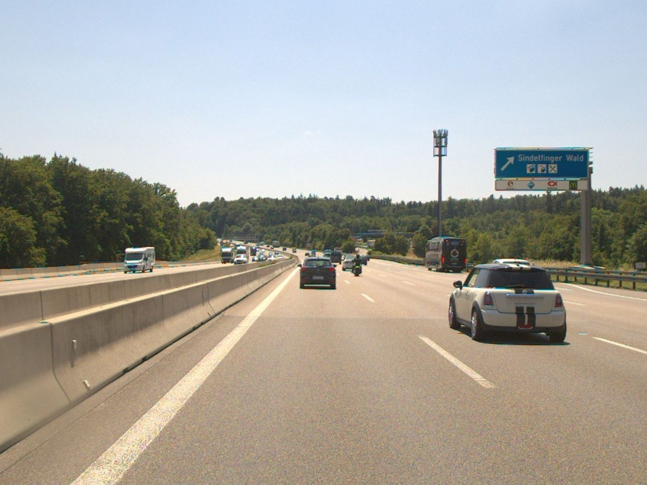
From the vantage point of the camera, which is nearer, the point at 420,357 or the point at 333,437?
the point at 333,437

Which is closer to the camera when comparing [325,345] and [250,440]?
[250,440]

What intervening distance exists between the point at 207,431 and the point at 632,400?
4811 mm

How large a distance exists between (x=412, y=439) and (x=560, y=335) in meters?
7.48

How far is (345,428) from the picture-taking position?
7.34 meters

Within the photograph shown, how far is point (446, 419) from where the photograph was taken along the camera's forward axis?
7.79 meters

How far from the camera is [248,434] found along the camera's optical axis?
707 centimetres

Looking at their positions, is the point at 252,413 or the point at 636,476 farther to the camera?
the point at 252,413

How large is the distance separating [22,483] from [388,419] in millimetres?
3489

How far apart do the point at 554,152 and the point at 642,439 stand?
54713 millimetres

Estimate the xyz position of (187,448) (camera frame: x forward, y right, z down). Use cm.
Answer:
(652, -109, 158)

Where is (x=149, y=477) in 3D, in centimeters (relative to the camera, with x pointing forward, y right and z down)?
(573, -123, 158)

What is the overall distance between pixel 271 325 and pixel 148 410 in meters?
9.90

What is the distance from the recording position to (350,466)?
603 centimetres

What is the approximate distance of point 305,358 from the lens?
40.4 ft

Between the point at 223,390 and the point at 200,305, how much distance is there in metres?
9.12

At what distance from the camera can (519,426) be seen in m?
7.54

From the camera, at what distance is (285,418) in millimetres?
7811

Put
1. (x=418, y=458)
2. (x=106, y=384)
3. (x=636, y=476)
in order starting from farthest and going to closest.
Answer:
(x=106, y=384)
(x=418, y=458)
(x=636, y=476)

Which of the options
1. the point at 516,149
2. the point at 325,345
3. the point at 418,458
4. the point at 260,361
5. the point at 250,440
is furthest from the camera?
the point at 516,149

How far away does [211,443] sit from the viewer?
22.3 feet

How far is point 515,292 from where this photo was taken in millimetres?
13694

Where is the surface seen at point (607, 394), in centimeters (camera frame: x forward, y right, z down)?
(930, 326, 166)
